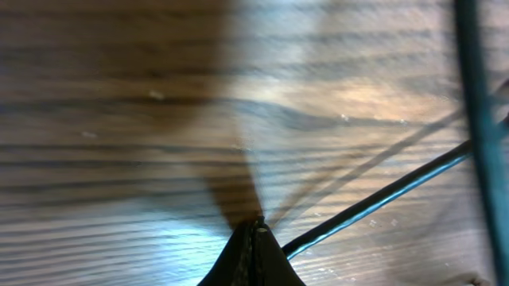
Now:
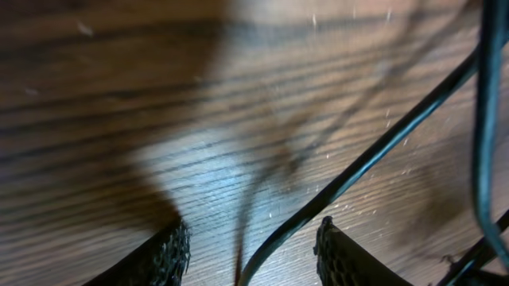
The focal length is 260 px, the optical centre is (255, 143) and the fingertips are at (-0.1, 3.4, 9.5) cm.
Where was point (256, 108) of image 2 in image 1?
[276, 178]
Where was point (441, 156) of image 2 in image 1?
[420, 238]
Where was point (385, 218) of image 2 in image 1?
[361, 285]
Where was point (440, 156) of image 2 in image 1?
[419, 238]
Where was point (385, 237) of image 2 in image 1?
out of view
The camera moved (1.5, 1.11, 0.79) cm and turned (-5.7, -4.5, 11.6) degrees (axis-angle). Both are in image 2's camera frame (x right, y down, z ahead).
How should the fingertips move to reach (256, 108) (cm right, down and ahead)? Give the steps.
Match in image 1: (276, 178)
Lens distortion: small
With the camera's turn undone = (276, 178) rotated by (5.7, 4.5, -11.6) degrees = (300, 145)
Shift in x = 300 - 256 = 44 px
Pixels from centre = 300 - 255 = 45 px
Depth = (focal length · move right - pixels from centre · move ahead) / shift = (260 · 1.5 - 45 · 0.79) / 44 = (390 - 35.55) / 44 = 354.45 / 44 = 8.1 cm
Right of the camera = (x - centre x) · depth / focal length = (256 - 255) · 8.1 / 260 = 0.0 cm
Down from the camera = (y - centre y) · depth / focal length = (108 - 143) · 8.1 / 260 = -1.1 cm
Offset = (right, down, depth) - fingertips = (0.0, -1.1, 8.1) - (-0.1, 3.4, 9.5) = (0.1, -4.5, -1.4) cm
Would the fingertips close on that exact spot? no
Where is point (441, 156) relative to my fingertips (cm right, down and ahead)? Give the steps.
Match in image 1: (420, 238)
Lens distortion: small
With the camera's turn undone = (420, 238) rotated by (5.7, 4.5, -11.6) degrees = (459, 176)
Shift in y = 176 - 156 = 20 px
Pixels from centre = 176 - 143 = 33 px
Depth = (focal length · move down - pixels from centre · move ahead) / shift = (260 · 1.11 - 33 · 0.79) / 20 = (288.6 - 26.07) / 20 = 262.53 / 20 = 13.1 cm
Right of the camera ≈ 9.5 cm
Down from the camera ≈ 0.7 cm
Offset = (right, down, depth) - fingertips = (9.5, 0.7, 13.1) - (-0.1, 3.4, 9.5) = (9.6, -2.7, 3.6) cm
Would the fingertips close on that exact spot? no
